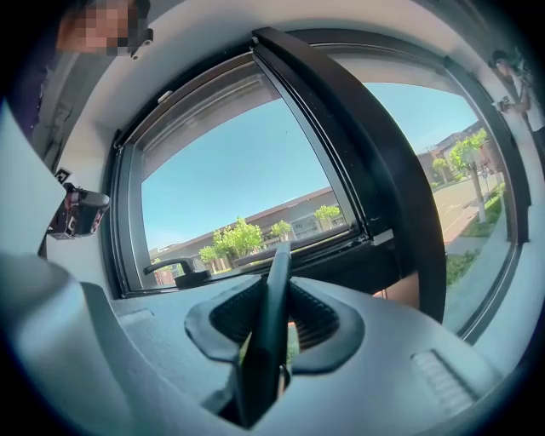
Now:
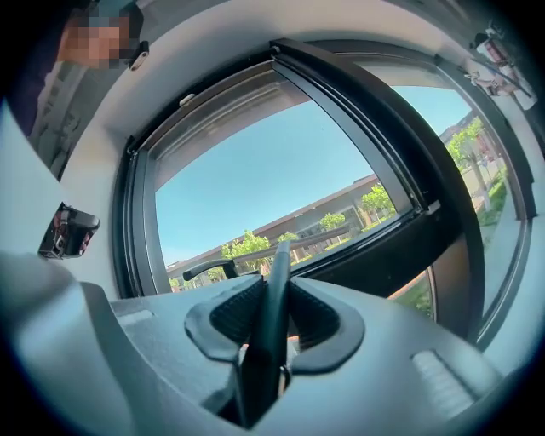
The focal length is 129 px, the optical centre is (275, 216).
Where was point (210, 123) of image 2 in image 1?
[191, 117]
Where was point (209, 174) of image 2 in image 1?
[185, 171]
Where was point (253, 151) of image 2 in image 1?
[223, 151]
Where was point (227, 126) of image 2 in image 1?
[204, 123]
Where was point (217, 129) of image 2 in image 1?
[198, 123]
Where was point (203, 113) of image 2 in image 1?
[185, 107]
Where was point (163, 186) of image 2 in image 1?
[147, 178]
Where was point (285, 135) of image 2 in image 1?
[254, 137]
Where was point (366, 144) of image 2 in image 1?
[323, 155]
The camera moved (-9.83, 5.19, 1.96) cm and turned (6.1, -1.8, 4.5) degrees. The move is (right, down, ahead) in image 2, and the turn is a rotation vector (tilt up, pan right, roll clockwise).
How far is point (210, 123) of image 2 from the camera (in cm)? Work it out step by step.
In image 1: (191, 117)
Lens distortion: too large to triangulate
Depth by eye ≈ 43.5 cm
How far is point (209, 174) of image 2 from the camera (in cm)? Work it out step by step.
In image 1: (185, 171)
Lens distortion: too large to triangulate
Depth by eye ≈ 40.3 cm
